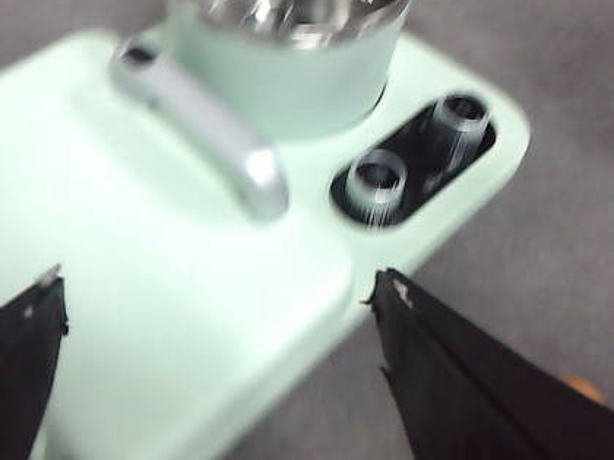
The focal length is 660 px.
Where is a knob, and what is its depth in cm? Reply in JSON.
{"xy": [374, 184], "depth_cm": 38.6}
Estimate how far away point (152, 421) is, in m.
0.287
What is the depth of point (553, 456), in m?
0.067
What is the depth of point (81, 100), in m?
0.416
